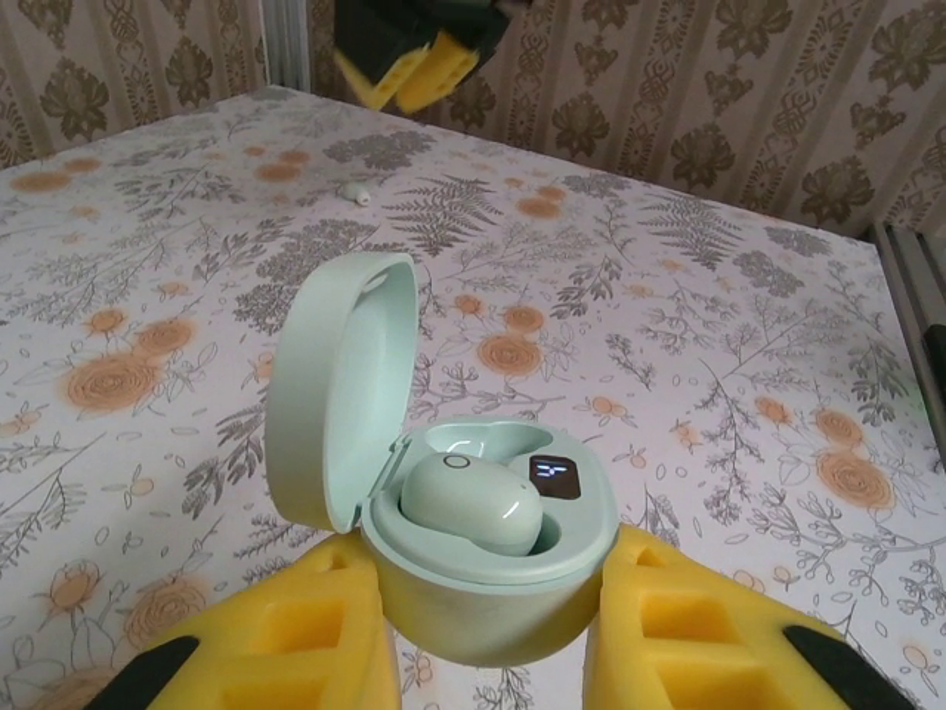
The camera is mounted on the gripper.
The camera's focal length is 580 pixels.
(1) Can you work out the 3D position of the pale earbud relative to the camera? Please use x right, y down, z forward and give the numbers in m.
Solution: (-0.003, 0.020, 0.081)
